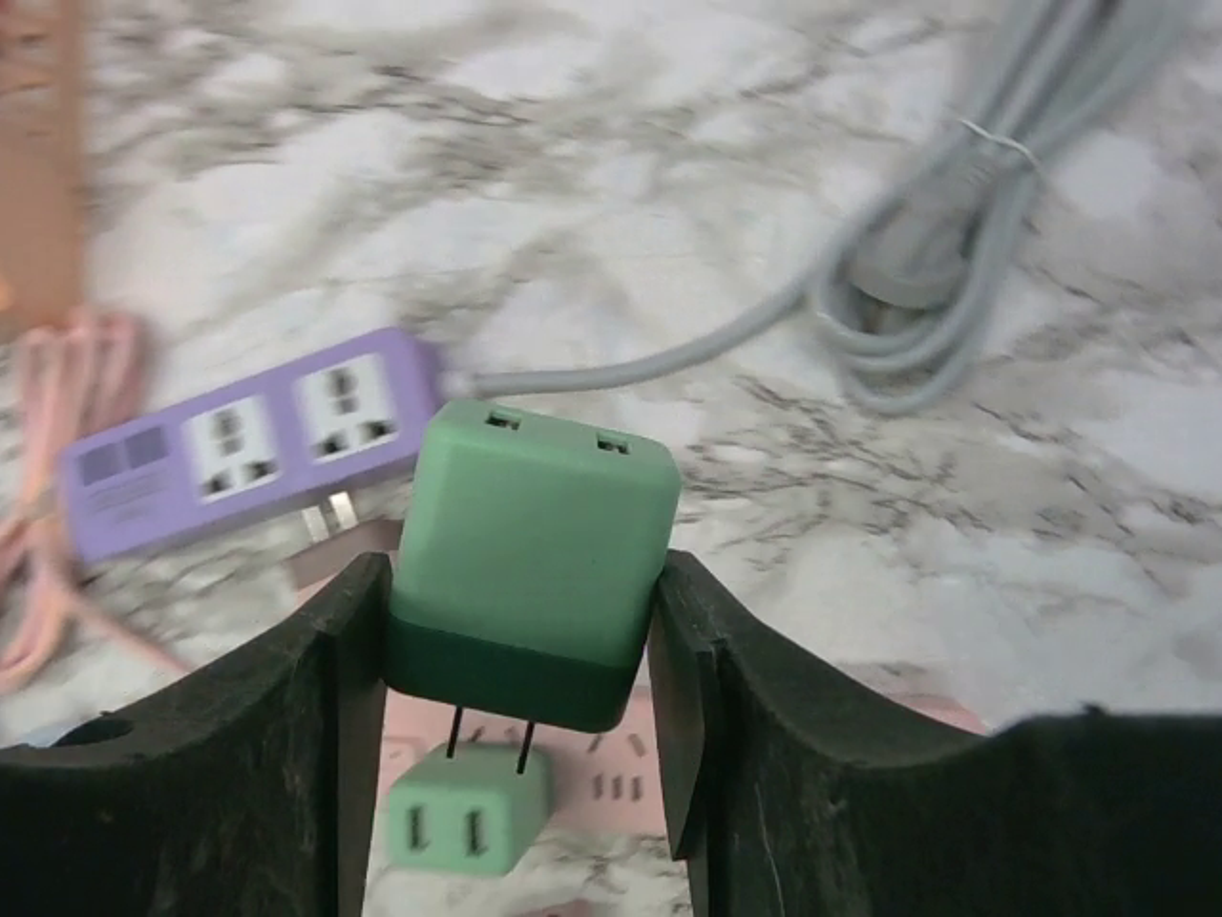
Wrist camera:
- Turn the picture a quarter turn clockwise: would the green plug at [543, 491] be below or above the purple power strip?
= below
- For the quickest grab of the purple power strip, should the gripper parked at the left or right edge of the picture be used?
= left
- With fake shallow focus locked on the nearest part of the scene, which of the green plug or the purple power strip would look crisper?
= the green plug
